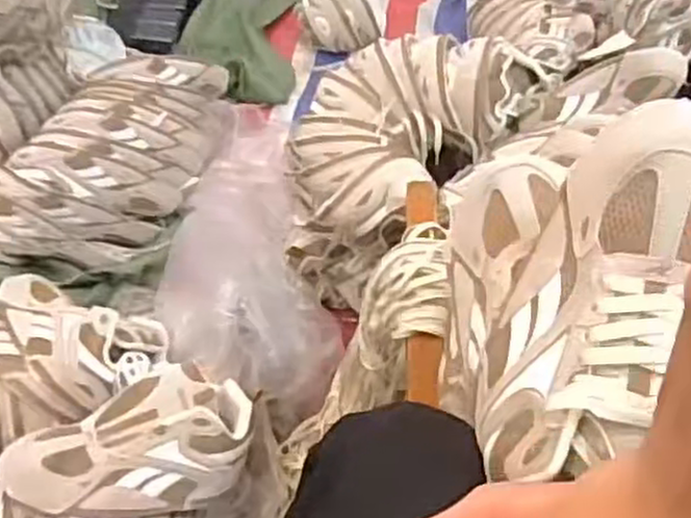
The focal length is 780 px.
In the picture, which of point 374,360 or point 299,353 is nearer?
point 374,360

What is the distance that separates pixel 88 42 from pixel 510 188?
1.115 meters

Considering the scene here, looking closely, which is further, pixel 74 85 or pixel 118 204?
pixel 74 85

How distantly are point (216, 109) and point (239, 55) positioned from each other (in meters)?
0.193

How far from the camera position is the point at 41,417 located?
2.870ft

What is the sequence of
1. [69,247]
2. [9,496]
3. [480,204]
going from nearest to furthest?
1. [480,204]
2. [9,496]
3. [69,247]

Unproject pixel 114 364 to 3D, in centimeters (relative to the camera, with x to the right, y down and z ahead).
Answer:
(-24.5, 11.3, 86.6)

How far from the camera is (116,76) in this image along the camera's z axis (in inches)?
49.06

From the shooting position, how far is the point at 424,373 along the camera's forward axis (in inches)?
27.24

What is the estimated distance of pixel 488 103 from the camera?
0.956 metres

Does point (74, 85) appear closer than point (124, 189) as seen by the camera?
No

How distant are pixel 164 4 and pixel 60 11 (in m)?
0.373

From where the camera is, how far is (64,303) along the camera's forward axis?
3.056 ft

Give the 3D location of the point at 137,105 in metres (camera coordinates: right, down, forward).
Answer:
(-0.304, -0.227, 1.191)

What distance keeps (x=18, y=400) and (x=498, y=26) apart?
100.1 cm

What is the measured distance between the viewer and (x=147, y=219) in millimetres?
1180

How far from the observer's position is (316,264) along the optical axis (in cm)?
106.5

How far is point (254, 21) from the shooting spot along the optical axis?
1539 millimetres

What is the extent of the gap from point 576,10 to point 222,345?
0.916 metres

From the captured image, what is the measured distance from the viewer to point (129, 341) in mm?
908

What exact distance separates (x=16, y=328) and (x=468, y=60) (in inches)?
24.00

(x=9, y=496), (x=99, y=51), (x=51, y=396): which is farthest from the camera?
(x=99, y=51)

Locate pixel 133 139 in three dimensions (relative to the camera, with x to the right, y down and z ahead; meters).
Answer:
(-0.306, -0.174, 1.175)
